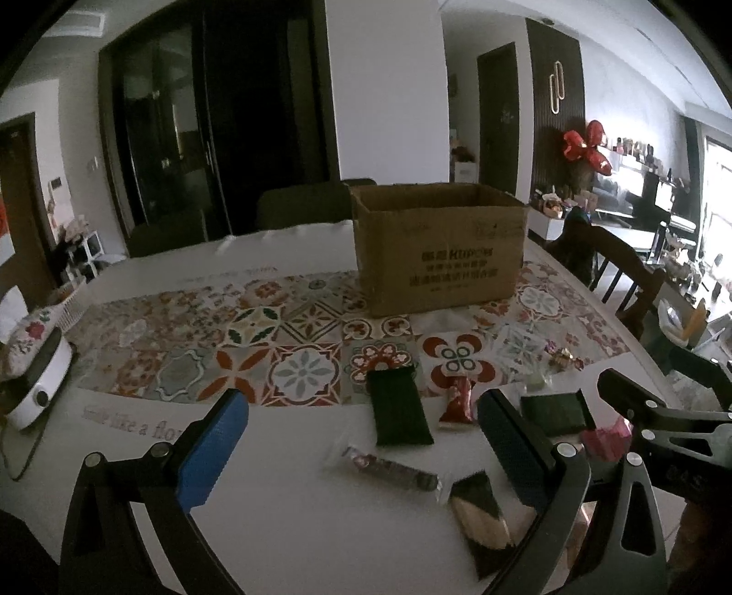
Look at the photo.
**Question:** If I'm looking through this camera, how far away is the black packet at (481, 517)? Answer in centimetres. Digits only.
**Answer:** 15.9

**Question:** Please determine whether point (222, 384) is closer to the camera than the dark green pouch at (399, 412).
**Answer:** No.

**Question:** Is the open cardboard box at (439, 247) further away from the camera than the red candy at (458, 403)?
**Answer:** Yes.

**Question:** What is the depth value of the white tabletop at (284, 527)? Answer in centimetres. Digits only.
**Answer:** 17.0

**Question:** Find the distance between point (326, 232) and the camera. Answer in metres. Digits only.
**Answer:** 0.690

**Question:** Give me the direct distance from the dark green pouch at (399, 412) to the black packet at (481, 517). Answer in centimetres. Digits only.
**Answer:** 12.7

